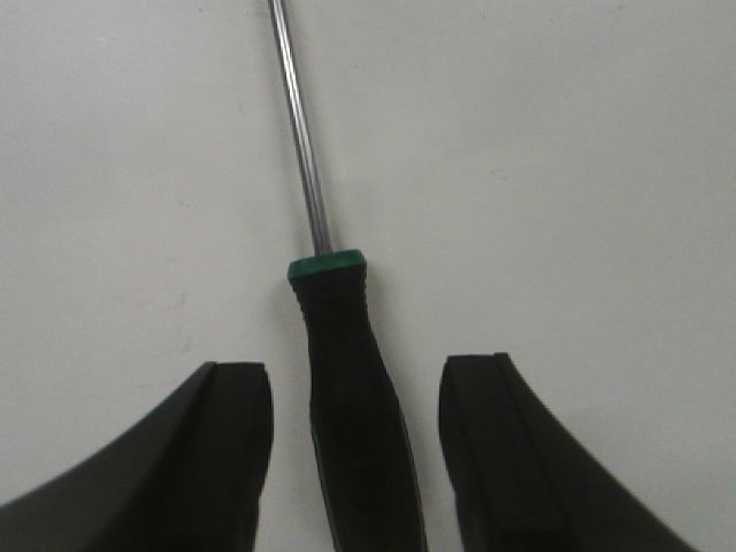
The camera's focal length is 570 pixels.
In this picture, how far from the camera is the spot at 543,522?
About 66 millimeters.
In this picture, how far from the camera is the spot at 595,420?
About 201 millimeters.
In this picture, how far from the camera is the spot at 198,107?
About 203 millimeters.
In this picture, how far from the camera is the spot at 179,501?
About 75 millimeters.
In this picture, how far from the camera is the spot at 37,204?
About 203 millimeters.
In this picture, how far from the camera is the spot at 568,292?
About 201 millimeters.
